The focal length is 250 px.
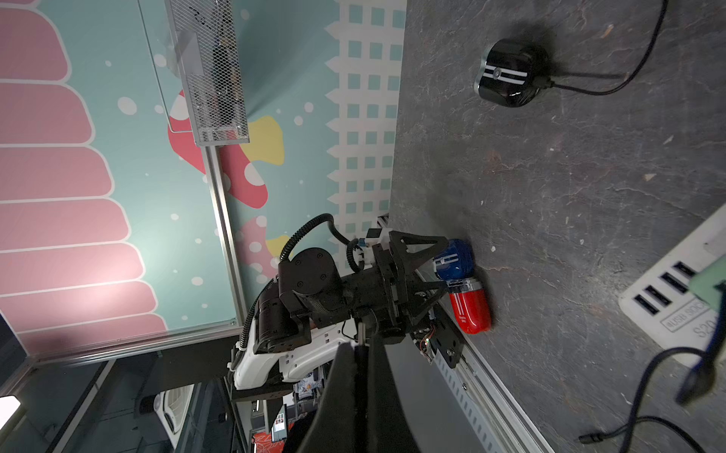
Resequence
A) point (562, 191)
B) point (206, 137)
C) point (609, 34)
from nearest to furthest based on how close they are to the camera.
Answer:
point (609, 34), point (562, 191), point (206, 137)

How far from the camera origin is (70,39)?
45.4 centimetres

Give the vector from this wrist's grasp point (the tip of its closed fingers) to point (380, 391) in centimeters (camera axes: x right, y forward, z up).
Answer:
(0.6, -2.3, 0.5)

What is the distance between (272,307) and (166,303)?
1.853 ft

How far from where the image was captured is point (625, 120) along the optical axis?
19.5 centimetres

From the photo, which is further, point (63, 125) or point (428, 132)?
point (63, 125)

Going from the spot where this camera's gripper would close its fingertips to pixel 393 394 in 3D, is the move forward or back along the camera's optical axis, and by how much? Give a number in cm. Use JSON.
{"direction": "back", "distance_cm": 2.3}

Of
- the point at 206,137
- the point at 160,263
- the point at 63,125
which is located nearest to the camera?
the point at 206,137

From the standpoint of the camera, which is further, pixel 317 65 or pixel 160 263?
pixel 160 263

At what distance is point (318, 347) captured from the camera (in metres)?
0.469

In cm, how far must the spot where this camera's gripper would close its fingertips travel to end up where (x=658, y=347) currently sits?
24.6

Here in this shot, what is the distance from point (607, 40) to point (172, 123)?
27.02 inches

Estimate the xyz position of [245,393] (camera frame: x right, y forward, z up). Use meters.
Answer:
(-0.198, 0.453, -0.291)

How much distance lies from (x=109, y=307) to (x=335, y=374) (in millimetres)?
895

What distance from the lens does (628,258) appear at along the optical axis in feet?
0.659

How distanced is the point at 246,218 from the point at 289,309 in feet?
1.379

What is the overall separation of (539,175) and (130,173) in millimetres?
755

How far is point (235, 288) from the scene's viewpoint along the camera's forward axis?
0.707 m

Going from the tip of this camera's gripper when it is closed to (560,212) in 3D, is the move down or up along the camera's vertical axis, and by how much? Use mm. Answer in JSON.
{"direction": "up", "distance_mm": 57}

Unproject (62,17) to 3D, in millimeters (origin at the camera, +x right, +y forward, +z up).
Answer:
(-515, 441, 328)

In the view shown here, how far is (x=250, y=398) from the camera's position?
1.496 feet

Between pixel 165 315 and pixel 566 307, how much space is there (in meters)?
0.903

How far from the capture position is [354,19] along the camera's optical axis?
55.4cm

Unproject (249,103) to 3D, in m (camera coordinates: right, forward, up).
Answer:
(-0.240, 0.565, 0.242)

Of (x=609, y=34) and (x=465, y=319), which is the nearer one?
(x=609, y=34)

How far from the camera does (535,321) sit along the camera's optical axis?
0.936 ft

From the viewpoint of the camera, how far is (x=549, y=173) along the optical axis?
25.6 cm
